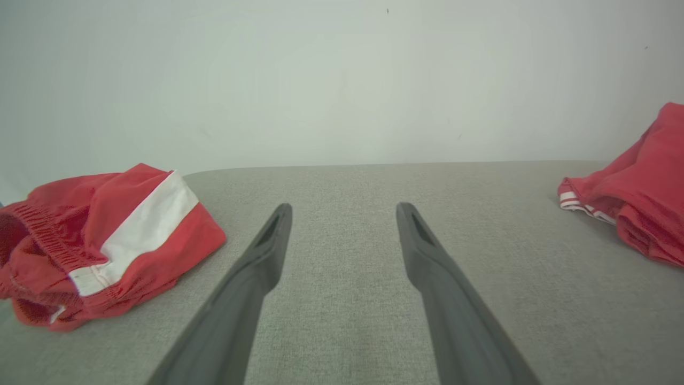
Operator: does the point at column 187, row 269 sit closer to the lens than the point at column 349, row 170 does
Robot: yes
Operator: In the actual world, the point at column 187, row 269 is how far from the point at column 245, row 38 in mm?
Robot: Best guess: 471mm.
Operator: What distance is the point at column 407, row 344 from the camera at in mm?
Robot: Estimated at 188mm.
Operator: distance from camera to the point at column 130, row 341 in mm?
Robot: The point at column 130, row 341 sits about 199mm away.
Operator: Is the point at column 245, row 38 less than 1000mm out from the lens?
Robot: yes
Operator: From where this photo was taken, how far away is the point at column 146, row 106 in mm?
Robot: About 569mm from the camera.
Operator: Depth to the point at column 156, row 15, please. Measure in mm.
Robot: 483mm, roughly.
